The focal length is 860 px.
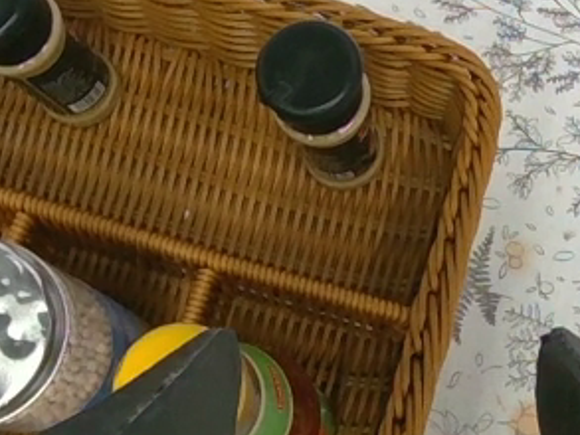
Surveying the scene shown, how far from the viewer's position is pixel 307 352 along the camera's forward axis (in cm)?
40.6

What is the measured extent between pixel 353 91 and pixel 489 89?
0.082 meters

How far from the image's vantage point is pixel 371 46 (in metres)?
0.390

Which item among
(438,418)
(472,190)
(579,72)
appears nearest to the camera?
(472,190)

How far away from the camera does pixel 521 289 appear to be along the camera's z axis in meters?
0.410

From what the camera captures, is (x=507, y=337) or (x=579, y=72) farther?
(x=579, y=72)

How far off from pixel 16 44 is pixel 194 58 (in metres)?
0.113

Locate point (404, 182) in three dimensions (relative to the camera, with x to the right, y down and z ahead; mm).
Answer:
(57, -17, 418)

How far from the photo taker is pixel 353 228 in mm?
420

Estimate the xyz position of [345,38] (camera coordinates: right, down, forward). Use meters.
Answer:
(0.022, -0.067, 0.325)

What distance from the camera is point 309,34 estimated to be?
12.88 inches

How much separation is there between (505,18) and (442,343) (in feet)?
0.650

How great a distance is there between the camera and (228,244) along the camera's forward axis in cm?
42.4

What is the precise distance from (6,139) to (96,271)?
0.084 m

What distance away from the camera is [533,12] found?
0.450 meters

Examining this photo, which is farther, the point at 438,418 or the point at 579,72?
the point at 579,72

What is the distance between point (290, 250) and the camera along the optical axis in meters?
0.422

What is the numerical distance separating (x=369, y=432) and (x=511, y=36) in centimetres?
21.9

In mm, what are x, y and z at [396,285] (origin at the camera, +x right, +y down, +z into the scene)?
(52, 33, 407)

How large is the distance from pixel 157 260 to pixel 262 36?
0.119 meters

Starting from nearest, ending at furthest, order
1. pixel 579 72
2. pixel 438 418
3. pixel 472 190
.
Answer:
pixel 472 190 < pixel 438 418 < pixel 579 72

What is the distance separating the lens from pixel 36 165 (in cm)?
44.3
